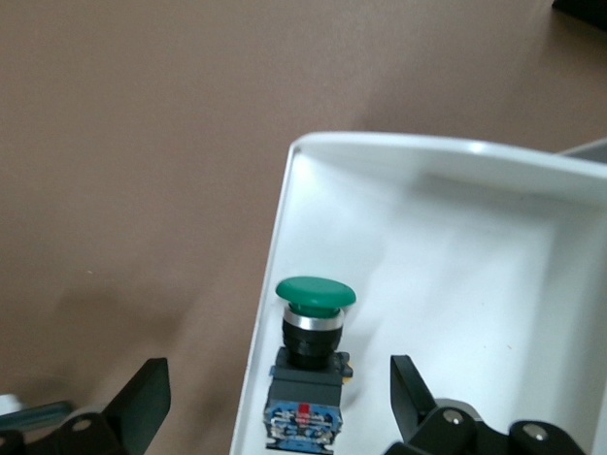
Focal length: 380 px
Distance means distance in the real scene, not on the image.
Input: How far do you reckon the point at x=308, y=430 is from the point at x=275, y=245?
Output: Measured in 3D, the distance from the point at x=308, y=430 to the point at x=275, y=245 is 8.6 cm.
Input: Could you estimate how far the point at x=564, y=155 is from the camera?
Output: The point at x=564, y=155 lies at roughly 27.1 cm from the camera.
Input: Pick the farther one: the point at x=57, y=102 or the point at x=586, y=425.
Output: Checking the point at x=57, y=102 against the point at x=586, y=425, the farther from the camera turns out to be the point at x=57, y=102.
Input: What depth does the camera see the point at x=308, y=430 at?
Output: Measured from the camera, the point at x=308, y=430 is 16.5 cm away.
Input: As seen in the photo, which lies farther from the camera: the point at x=275, y=245 or the point at x=258, y=215?
Output: Of the pair the point at x=275, y=245 and the point at x=258, y=215, the one farther out is the point at x=258, y=215.
Input: If I'm looking through this camera, how far away is the point at x=112, y=152?
Output: The point at x=112, y=152 sits 28.7 cm from the camera.
